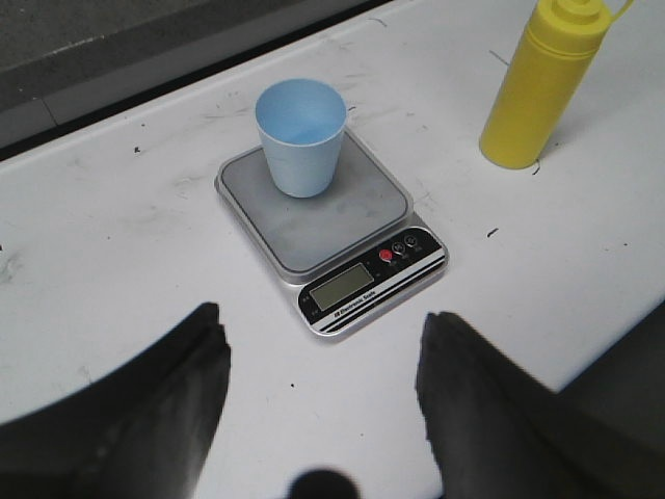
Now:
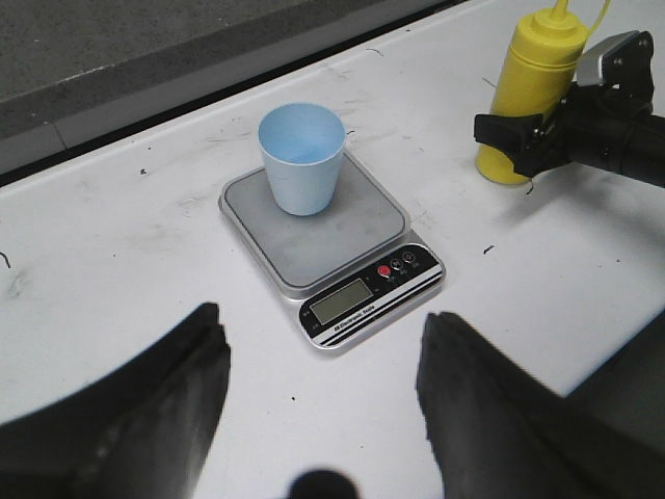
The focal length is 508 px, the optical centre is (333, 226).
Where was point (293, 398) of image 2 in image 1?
[292, 385]
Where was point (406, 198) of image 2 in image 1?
[409, 178]
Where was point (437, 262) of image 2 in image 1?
[440, 246]
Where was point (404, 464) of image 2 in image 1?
[404, 452]
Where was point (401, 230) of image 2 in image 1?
[403, 212]
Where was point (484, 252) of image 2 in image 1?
[488, 235]
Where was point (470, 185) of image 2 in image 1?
[474, 165]
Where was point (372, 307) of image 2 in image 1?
[373, 292]
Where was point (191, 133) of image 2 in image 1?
[186, 109]
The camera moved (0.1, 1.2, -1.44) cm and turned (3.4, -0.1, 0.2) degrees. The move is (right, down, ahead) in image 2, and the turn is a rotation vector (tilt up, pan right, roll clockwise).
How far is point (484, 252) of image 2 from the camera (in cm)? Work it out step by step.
In image 1: (488, 235)
Lens distortion: small
With the camera's turn undone = (488, 235) rotated by (-3.4, 0.1, -0.2) degrees = (489, 265)
Shift in y = 265 - 252 = 13 px
Pixels from centre = 265 - 226 = 39 px
Depth = (focal length · move down - pixels from centre · move ahead) / shift = (508 · 1.2 - 39 · (-1.44)) / 13 = (609.6 - (-56.16)) / 13 = 665.76 / 13 = 51.2 cm
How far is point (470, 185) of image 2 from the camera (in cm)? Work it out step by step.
In image 1: (474, 165)
Lens distortion: small
With the camera's turn undone = (474, 165) rotated by (-3.4, 0.1, -0.2) degrees = (474, 195)
Shift in y = 195 - 185 = 10 px
Pixels from centre = 195 - 226 = -31 px
Depth = (focal length · move down - pixels from centre · move ahead) / shift = (508 · 1.2 - (-31) · (-1.44)) / 10 = (609.6 - 44.64) / 10 = 564.96 / 10 = 56.5 cm
